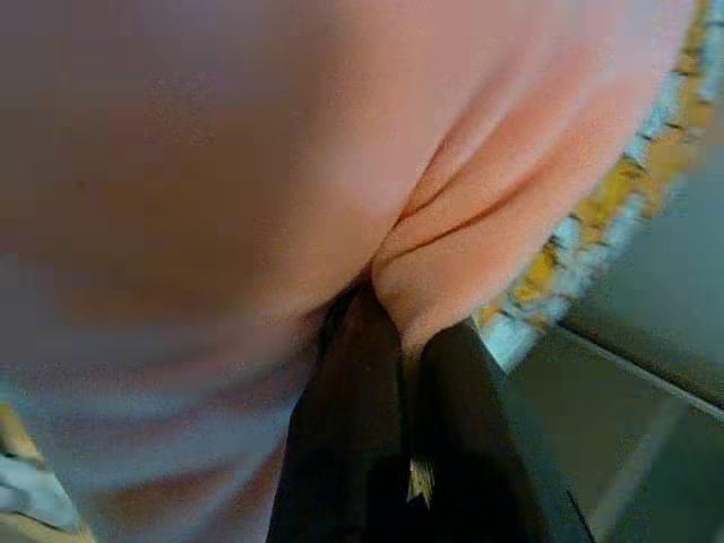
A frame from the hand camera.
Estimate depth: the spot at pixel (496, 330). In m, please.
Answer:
0.581 meters
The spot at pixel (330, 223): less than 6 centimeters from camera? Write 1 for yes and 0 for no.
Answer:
0
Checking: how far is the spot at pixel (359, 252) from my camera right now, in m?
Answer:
0.078 meters
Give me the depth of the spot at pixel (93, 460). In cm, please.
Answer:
8.5 centimeters
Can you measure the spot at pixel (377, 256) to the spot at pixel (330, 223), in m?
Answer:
0.011 meters
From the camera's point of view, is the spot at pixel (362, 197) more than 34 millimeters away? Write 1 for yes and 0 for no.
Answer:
1
